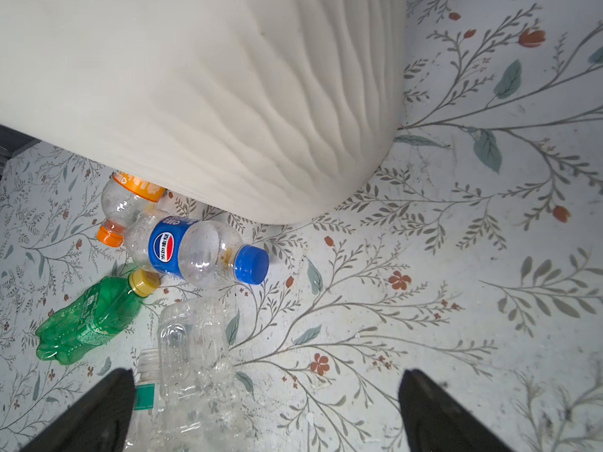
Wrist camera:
<question>If you removed whichever of the green bottle @ (85, 324) or the blue-capped bottle @ (195, 250) is further right in the image, which would remain?</question>
<answer>The green bottle</answer>
<question>To move the orange cap @ (110, 237) farther from the frame's centre, would a right or left pan of the camera help?</question>
<answer>Right</answer>
<question>If a visual-servo error is the green bottle @ (85, 324)'s pixel position minus the blue-capped bottle @ (195, 250)'s, does the x part of that error point left or right?</question>
<answer>Left</answer>
<question>Which way should the wrist camera pan, right or left, to push the orange cap @ (110, 237) out of the image soonest?</question>
<answer>Right</answer>
